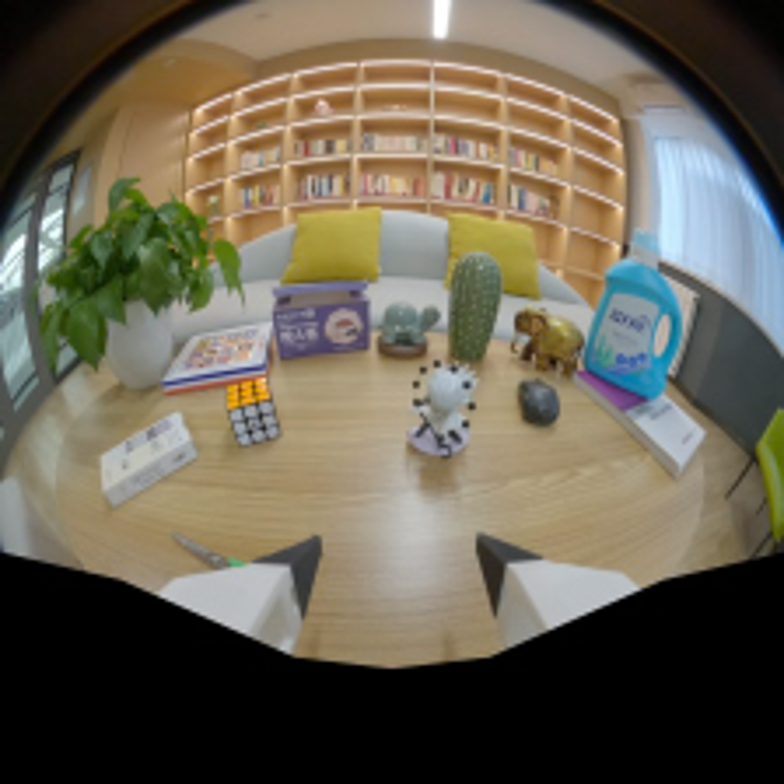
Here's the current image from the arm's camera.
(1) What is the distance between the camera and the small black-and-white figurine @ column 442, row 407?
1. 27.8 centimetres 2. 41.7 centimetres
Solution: 1
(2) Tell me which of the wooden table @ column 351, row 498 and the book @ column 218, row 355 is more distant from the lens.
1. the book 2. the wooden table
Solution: 1
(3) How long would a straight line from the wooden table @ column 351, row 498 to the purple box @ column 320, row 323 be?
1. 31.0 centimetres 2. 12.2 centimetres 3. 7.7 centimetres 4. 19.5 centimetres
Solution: 1
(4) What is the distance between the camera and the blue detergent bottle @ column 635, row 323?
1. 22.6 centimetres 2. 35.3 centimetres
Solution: 2
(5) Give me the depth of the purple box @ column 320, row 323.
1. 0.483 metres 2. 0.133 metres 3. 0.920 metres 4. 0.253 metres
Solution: 1
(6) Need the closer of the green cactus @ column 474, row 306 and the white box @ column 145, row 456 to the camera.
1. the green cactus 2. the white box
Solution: 2
